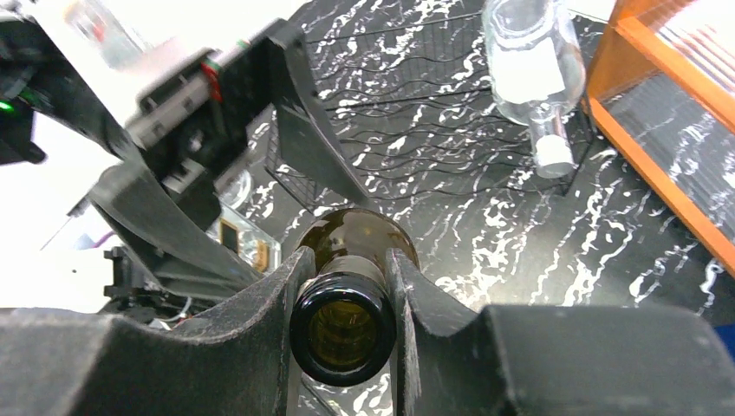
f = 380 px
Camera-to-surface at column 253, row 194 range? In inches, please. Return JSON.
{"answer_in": 24.6}

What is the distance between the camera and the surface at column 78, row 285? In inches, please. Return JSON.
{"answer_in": 16.4}

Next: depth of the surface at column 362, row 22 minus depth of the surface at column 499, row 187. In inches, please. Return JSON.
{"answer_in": 7.5}

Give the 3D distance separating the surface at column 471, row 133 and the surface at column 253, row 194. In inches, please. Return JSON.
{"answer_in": 14.3}

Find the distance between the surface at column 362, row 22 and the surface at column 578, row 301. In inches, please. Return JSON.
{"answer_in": 23.8}

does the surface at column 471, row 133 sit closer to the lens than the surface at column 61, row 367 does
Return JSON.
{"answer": false}

